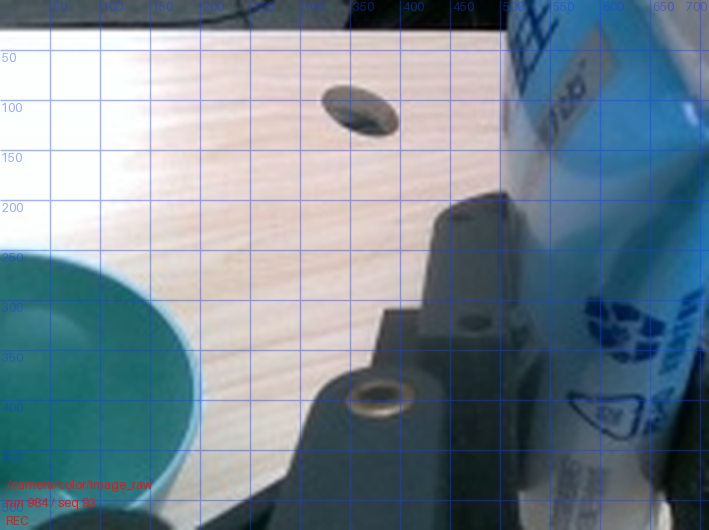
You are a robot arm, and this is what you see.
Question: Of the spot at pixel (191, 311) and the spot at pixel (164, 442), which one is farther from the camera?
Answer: spot at pixel (191, 311)

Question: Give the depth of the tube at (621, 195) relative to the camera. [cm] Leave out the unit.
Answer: 6.7

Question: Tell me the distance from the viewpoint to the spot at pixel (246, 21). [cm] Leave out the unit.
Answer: 189.7

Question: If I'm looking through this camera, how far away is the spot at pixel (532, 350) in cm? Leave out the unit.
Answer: 8.1

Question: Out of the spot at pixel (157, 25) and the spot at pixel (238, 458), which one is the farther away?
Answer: spot at pixel (157, 25)

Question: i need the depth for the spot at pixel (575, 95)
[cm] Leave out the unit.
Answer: 7.3

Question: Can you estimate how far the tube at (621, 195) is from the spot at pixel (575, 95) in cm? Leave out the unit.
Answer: 1.1

